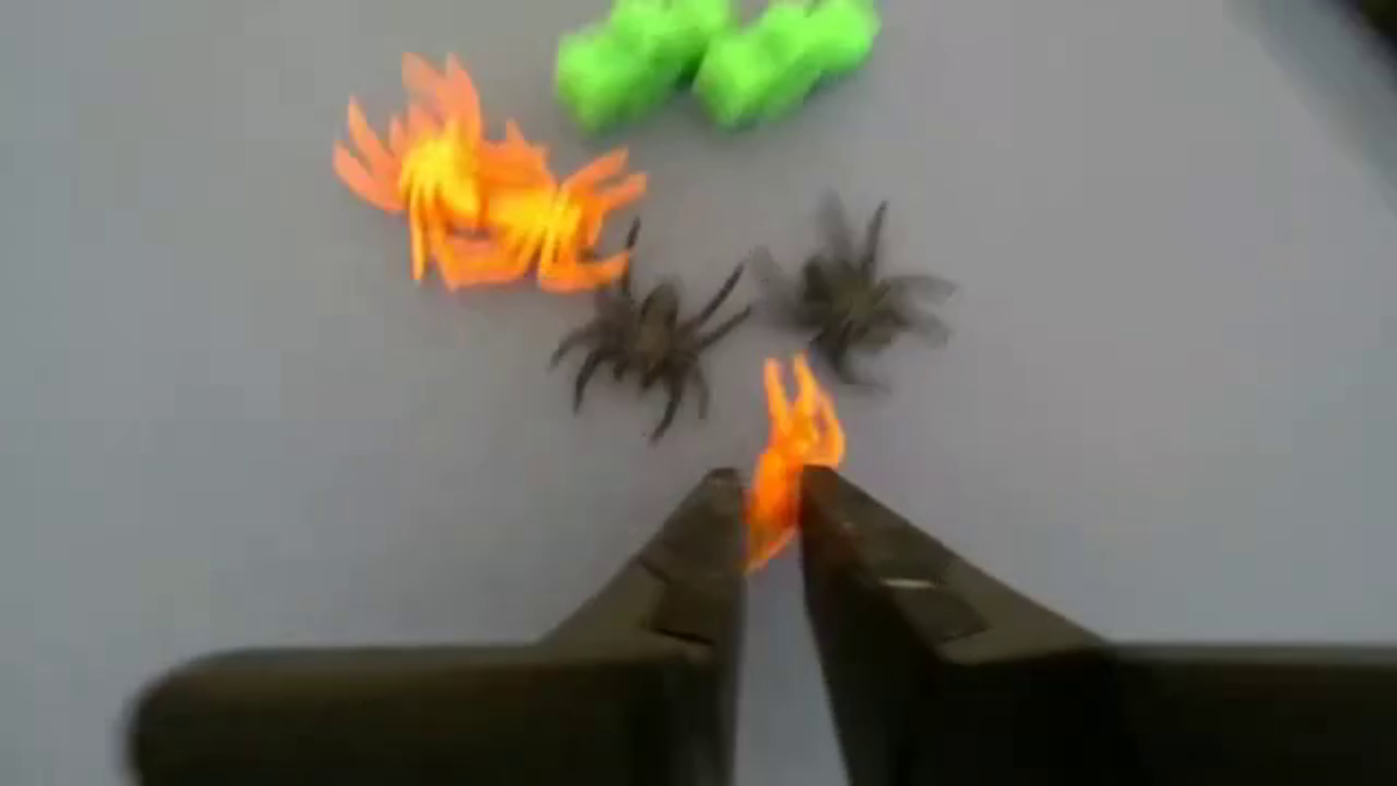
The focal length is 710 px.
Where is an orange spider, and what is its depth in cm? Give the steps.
Pixel: (802, 446)
Edges: (787, 544), (809, 367)
Size in pixels = √((809 - 787)² + (544 - 367)²) = 178 px
Physical size ≈ 3.2 cm
Distance from the camera = focal length · physical size / size in pixels = 710 · 3.2 / 178 = 12.8 cm
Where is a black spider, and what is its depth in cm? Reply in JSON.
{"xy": [638, 337], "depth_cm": 12.3}
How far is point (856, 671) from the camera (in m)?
0.079
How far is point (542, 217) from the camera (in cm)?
12.2
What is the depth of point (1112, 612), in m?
0.126
